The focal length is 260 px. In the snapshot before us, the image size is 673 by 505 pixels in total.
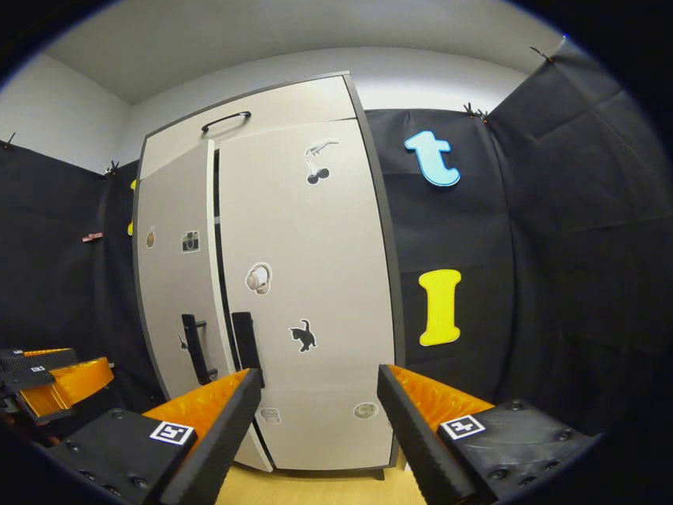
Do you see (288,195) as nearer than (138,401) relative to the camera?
Yes

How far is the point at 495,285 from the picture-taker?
0.855m

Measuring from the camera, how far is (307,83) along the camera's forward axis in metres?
0.416

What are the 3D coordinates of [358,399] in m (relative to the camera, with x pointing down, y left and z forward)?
(0.280, -0.044, 0.360)

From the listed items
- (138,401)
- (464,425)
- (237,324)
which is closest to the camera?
(464,425)

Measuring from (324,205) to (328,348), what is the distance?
25.2cm

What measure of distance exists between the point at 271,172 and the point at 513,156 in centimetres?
95.4

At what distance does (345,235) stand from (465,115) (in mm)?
1100

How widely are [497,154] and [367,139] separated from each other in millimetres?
857

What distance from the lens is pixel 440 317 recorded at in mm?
874

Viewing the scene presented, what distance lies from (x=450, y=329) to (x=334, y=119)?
88.1 centimetres

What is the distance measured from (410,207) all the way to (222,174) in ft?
2.273

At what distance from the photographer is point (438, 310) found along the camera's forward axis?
0.877 meters

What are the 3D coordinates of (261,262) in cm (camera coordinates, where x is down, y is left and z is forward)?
(1.8, 11.6, 38.2)

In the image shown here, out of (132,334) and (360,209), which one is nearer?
(360,209)

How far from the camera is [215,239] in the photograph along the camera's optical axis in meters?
0.393

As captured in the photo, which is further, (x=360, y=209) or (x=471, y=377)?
(x=471, y=377)

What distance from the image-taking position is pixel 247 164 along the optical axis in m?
0.400

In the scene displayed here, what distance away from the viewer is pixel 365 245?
0.376m

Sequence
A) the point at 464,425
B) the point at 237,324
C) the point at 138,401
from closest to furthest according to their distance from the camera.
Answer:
the point at 464,425 < the point at 237,324 < the point at 138,401

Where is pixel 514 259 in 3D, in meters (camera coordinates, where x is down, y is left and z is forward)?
(0.028, -0.722, 0.842)

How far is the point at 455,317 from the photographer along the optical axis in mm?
867

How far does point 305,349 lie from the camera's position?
0.370 meters
